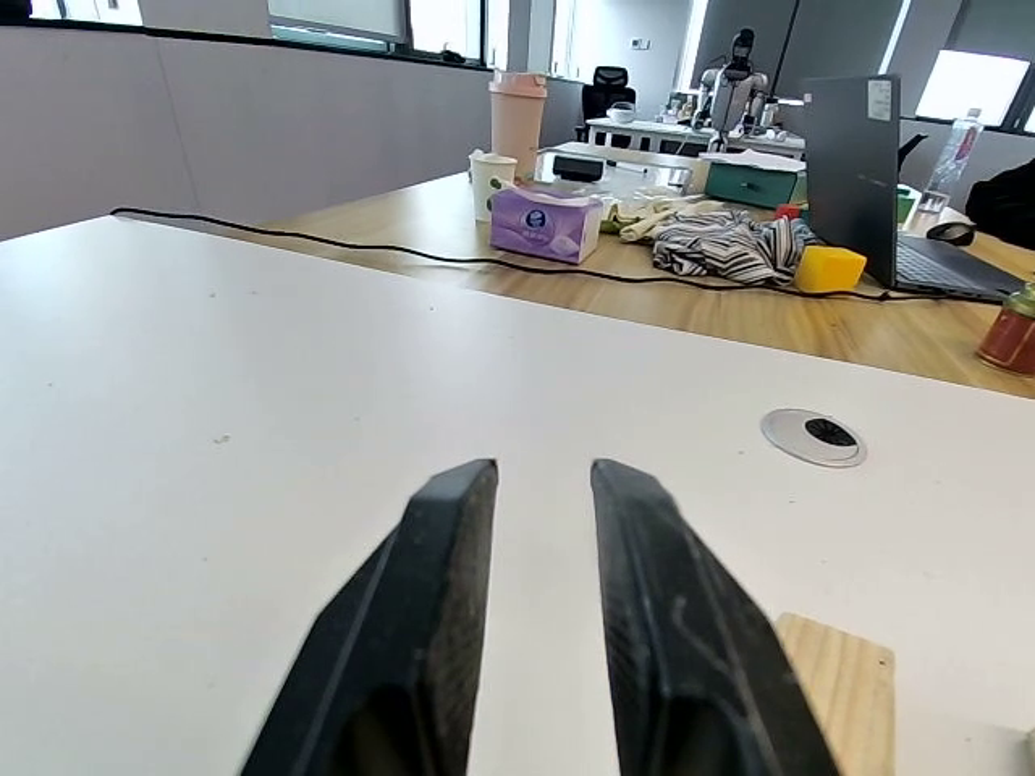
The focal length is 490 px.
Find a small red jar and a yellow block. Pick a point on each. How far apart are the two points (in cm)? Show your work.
Small red jar: pixel (1008, 348), depth ≈ 41.8 cm
Yellow block: pixel (828, 267), depth ≈ 54.4 cm
Offset in the image plane ≈ 13.6 cm
Depth offset = 54.4 - 41.8 = 12.6 cm
Total distance = √(offset in the image plane² + depth offset²) = √(13.6² + 12.6²) = 18.5 cm
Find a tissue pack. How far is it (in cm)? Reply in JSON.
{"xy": [544, 225], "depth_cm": 59.0}
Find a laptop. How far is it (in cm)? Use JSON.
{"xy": [925, 267], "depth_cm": 65.3}
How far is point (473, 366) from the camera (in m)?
0.335
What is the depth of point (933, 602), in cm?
20.4
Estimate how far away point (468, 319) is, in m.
0.393
